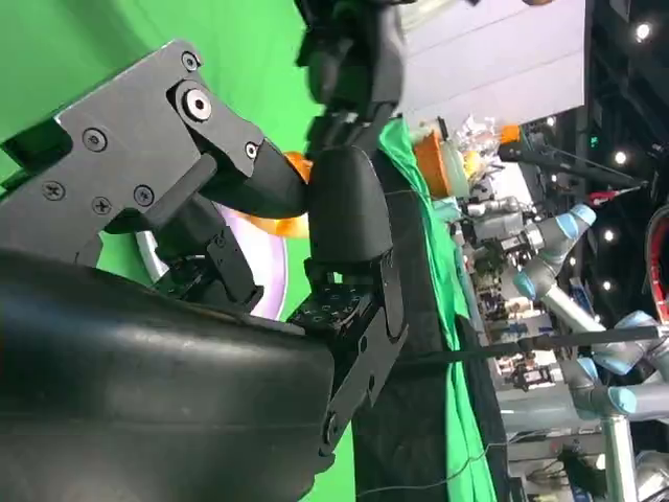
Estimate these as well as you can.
lens-to-point at column 623, row 414 distance	35.3 inches.
measured depth of the point at column 353, row 58	10.2 inches.
the point at column 142, row 276 z distance from camera	11.1 inches.
range to the point at column 319, row 72	9.4 inches.
the point at column 323, row 66 camera depth	9.5 inches.
